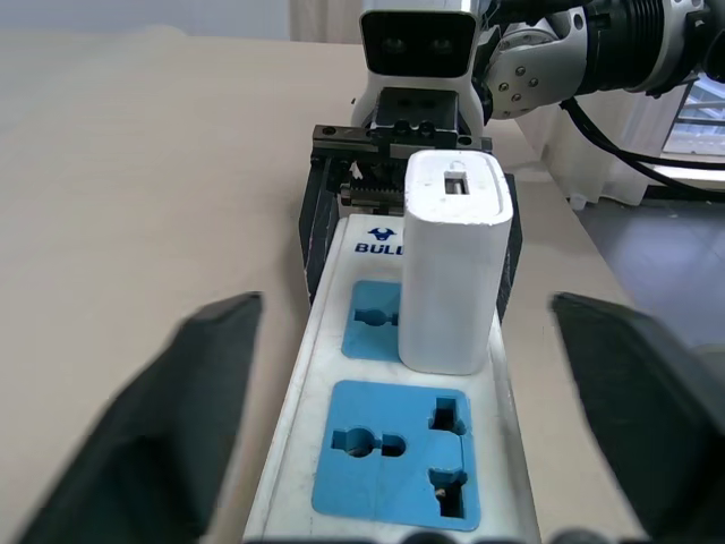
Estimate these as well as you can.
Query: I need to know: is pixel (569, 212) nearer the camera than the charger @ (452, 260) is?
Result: No.
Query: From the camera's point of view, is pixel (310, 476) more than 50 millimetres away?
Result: Yes.
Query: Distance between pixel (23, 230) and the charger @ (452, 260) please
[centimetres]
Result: Around 24.1 centimetres.
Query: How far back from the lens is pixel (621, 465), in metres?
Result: Around 0.076 metres.
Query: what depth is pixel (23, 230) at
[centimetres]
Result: Around 23.4 centimetres.
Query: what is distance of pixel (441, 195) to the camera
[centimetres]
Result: Around 10.6 centimetres.
